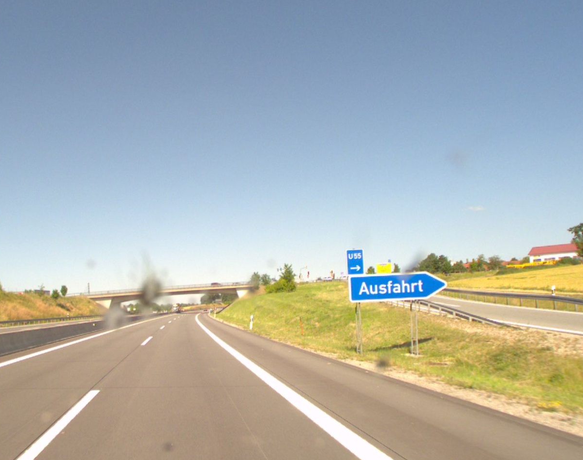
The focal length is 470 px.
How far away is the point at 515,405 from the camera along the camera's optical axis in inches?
308

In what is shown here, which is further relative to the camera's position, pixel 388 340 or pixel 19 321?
pixel 19 321

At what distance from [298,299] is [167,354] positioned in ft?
154

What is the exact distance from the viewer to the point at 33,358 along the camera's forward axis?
42.8ft

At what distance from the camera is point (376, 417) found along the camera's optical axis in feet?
21.5

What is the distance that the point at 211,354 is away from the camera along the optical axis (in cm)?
1473

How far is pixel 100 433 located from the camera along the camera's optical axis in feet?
16.6

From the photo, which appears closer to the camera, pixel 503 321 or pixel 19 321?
pixel 503 321

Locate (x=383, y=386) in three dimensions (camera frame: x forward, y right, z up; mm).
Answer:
(9138, 1628, -2921)

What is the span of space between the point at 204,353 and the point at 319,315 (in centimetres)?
2461

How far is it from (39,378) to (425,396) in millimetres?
7777

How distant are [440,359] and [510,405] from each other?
8606 mm

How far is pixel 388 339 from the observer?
73.9ft

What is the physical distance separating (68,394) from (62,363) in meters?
5.20

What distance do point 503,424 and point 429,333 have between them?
15068mm

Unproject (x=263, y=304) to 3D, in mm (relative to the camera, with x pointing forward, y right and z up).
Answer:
(72244, -4674, -11312)

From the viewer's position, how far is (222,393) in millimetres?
7901

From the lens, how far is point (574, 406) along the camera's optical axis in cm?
808

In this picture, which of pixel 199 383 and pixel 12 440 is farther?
pixel 199 383

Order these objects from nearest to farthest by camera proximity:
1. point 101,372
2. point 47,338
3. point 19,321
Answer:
point 101,372
point 47,338
point 19,321

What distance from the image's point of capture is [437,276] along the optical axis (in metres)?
18.4

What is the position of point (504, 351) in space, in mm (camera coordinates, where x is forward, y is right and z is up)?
(15352, 5965, -3628)

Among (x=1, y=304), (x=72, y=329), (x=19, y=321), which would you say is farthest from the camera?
(x=1, y=304)
